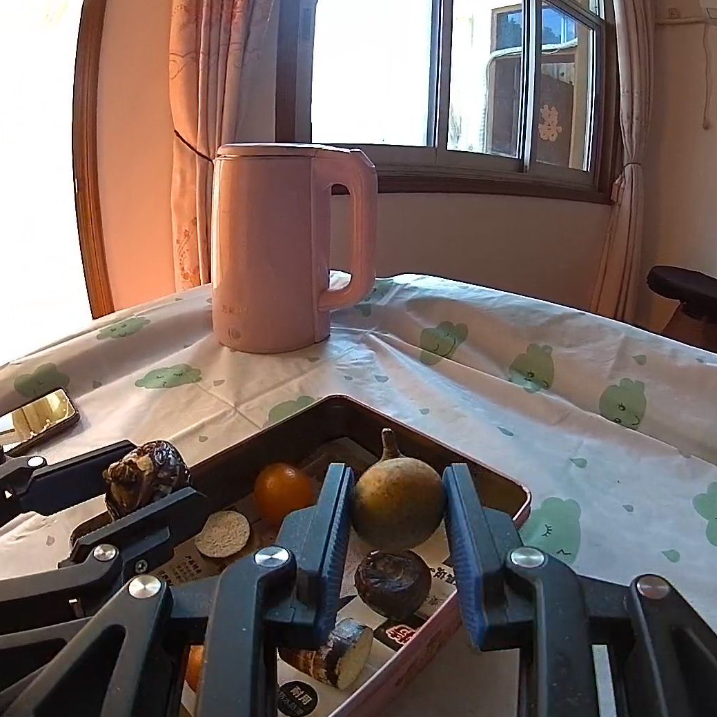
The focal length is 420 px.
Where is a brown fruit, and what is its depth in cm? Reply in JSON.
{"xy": [398, 502], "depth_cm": 10.3}
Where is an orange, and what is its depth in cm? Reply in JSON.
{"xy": [283, 489], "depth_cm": 22.2}
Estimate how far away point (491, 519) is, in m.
0.092
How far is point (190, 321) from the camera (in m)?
0.463
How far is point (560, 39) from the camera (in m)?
1.524
